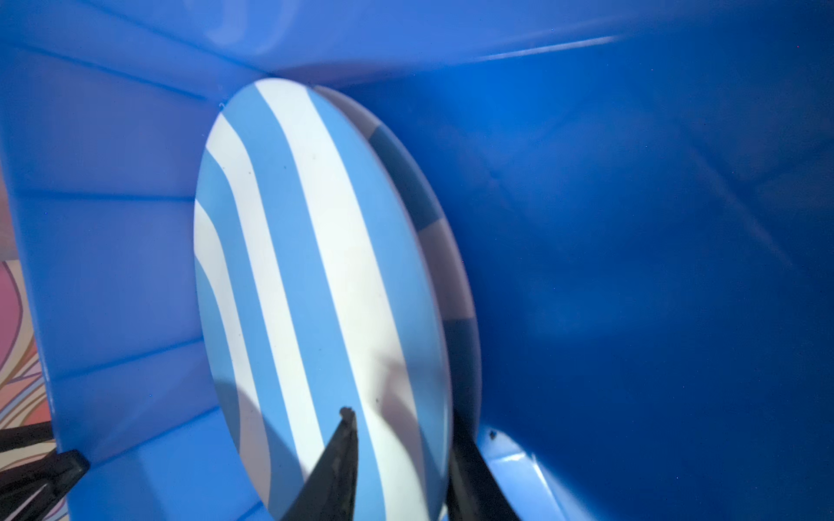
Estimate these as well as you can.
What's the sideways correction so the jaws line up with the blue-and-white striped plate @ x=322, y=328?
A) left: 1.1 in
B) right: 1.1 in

A

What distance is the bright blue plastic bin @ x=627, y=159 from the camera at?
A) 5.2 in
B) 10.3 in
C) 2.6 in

C

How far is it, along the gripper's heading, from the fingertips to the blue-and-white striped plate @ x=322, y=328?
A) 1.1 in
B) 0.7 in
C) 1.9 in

A

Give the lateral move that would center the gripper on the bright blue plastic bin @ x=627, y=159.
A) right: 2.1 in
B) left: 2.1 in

A

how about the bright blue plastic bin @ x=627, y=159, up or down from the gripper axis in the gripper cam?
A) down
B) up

B

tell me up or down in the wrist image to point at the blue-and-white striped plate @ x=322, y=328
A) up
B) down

A

